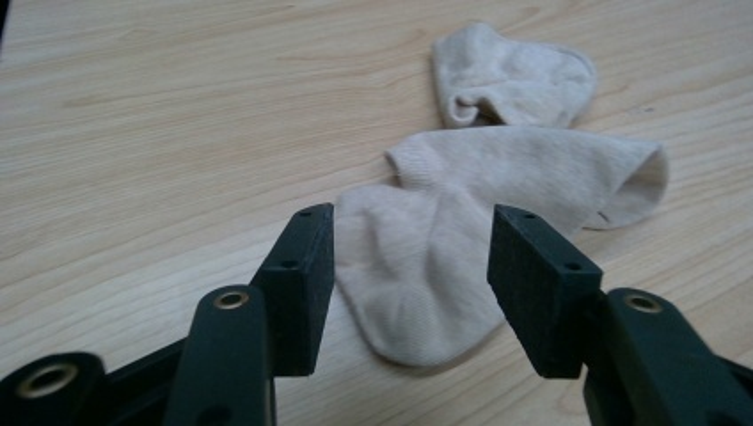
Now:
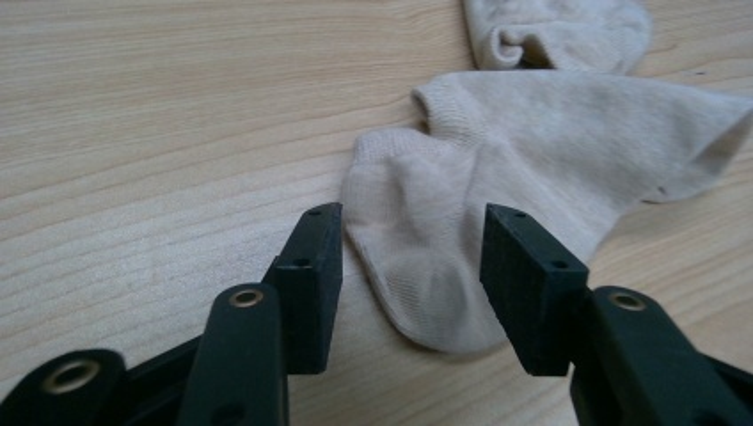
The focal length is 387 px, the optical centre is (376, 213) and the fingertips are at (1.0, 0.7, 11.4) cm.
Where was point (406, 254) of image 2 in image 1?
[380, 288]
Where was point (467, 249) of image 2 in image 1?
[430, 280]
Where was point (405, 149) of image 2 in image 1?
[378, 202]
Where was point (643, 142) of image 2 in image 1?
[572, 183]
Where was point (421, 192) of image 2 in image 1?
[392, 236]
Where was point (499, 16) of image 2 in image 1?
[459, 81]
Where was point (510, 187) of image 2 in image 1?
[465, 227]
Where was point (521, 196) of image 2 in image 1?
[474, 233]
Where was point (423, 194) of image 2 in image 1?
[393, 238]
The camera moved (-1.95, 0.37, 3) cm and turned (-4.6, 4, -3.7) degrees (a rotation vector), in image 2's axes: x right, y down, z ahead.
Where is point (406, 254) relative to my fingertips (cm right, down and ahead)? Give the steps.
Match in image 1: (380, 288)
Lens distortion: small
Corrected for the turn = (380, 288) rotated by (4.6, -4, 3.7) degrees = (349, 256)
Shift in x = 349 - 406 = -57 px
Pixels from centre = 349 - 376 = -27 px
Depth = (focal length * move right - pixels from centre * move ahead) / shift = (387 * (-1.95) - (-27) * 3) / (-57) = (-754.65 - (-81)) / (-57) = -673.65 / (-57) = 11.8 cm
Right of the camera = (x - centre x) * depth / focal length = (406 - 376) * 11.8 / 387 = 0.9 cm
Down from the camera = (y - centre y) * depth / focal length = (254 - 213) * 11.8 / 387 = 1.3 cm
From the fingertips = (right, down, depth) - fingertips = (0.9, 1.3, 11.8) - (1.0, 0.7, 11.4) = (-0.1, 0.6, 0.4) cm
Is that point where the fingertips would close? yes
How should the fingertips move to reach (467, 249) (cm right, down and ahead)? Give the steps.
Match in image 1: (430, 280)
Lens distortion: small
Corrected for the turn = (430, 280) rotated by (4.6, -4, 3.7) degrees = (399, 250)
Shift in x = 399 - 467 = -68 px
Pixels from centre = 399 - 376 = 23 px
Depth = (focal length * move right - pixels from centre * move ahead) / shift = (387 * (-1.95) - 23 * 3) / (-68) = (-754.65 - 69) / (-68) = -823.65 / (-68) = 12.1 cm
Right of the camera = (x - centre x) * depth / focal length = (467 - 376) * 12.1 / 387 = 2.8 cm
Down from the camera = (y - centre y) * depth / focal length = (249 - 213) * 12.1 / 387 = 1.1 cm
From the fingertips = (right, down, depth) - fingertips = (2.8, 1.1, 12.1) - (1.0, 0.7, 11.4) = (1.8, 0.4, 0.7) cm
Is that point where the fingertips would close? maybe
